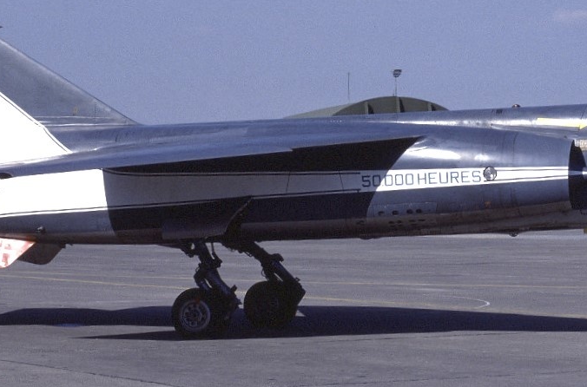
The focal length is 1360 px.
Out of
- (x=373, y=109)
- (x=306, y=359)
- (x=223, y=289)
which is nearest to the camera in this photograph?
(x=306, y=359)

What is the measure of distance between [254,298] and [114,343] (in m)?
2.43

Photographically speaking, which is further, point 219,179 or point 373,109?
point 373,109

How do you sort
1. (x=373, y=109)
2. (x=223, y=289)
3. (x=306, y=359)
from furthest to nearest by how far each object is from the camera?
1. (x=373, y=109)
2. (x=223, y=289)
3. (x=306, y=359)

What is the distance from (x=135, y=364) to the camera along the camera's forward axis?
14.3 metres

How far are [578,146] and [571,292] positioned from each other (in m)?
8.36

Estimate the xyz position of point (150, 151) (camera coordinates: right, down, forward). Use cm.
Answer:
(-174, -52, 1682)

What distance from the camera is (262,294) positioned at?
60.1ft

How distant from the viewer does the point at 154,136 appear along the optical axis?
59.5 ft

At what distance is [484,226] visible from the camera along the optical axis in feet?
54.0

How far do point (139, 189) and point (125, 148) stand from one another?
70cm

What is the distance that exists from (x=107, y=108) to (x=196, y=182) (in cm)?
257

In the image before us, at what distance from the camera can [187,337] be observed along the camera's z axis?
56.0 feet

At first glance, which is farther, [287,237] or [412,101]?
[412,101]

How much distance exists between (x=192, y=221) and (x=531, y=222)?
428cm

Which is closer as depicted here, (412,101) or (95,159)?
(95,159)

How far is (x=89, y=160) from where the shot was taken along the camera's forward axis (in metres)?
16.9

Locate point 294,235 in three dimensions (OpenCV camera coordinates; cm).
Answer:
(2, 53, 1716)

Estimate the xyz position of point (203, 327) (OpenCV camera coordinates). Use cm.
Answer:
(-111, 167, 1708)

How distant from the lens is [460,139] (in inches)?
646

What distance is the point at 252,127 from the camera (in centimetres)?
1791

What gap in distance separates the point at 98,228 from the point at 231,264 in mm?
16581

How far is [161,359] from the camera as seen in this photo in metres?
14.8
